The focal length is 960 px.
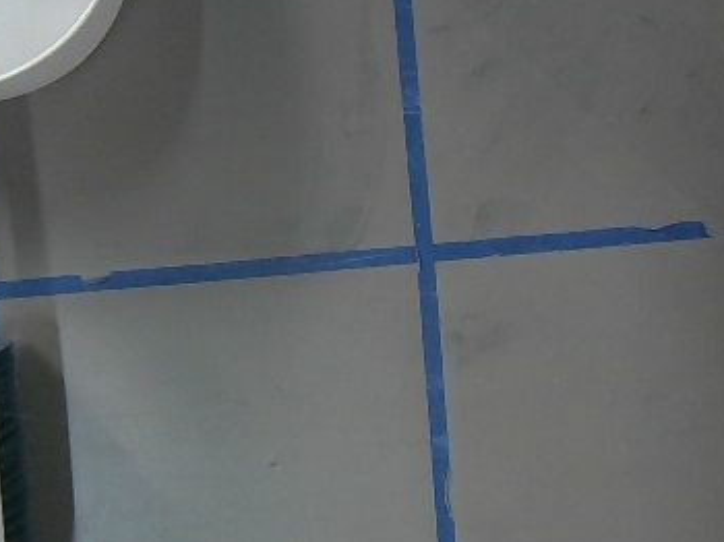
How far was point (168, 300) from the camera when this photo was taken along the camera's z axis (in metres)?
0.526

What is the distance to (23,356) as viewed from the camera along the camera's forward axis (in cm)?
53.0

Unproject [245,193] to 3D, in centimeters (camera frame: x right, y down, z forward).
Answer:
(-6.3, -4.2, 52.2)

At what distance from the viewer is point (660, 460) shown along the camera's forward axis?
0.516m

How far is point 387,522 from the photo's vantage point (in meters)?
0.524

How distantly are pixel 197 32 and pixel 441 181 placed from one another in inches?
6.05

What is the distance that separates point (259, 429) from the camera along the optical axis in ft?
1.723

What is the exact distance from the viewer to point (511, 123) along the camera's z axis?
515mm

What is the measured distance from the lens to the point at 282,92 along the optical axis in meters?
0.519

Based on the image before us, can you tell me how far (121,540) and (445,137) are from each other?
0.286 meters

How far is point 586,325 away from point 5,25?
1.160 feet

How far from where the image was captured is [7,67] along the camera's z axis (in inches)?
20.66

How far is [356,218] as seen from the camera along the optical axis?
0.520m

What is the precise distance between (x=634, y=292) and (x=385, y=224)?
0.457 ft

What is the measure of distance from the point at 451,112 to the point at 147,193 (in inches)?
6.71

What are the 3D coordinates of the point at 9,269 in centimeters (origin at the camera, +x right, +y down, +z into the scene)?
(-19.3, 0.0, 52.9)

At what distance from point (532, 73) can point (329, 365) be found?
192mm

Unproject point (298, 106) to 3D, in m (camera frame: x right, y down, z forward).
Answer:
(-0.034, -0.089, 0.519)
